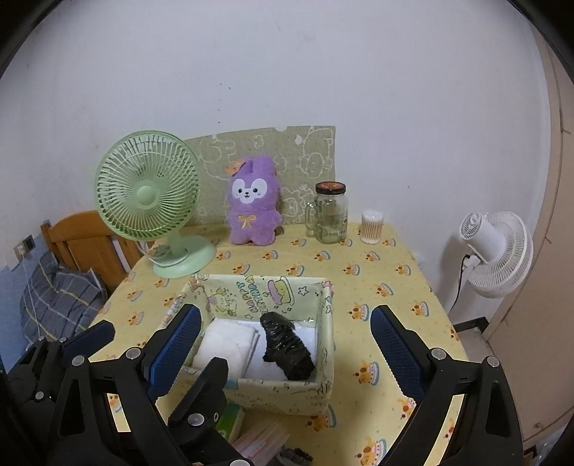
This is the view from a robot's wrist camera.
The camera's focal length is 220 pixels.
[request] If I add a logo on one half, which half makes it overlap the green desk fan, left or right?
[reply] Left
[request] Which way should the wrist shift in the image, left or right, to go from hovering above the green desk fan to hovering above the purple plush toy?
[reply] Right
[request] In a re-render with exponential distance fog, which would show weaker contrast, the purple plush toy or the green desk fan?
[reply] The purple plush toy
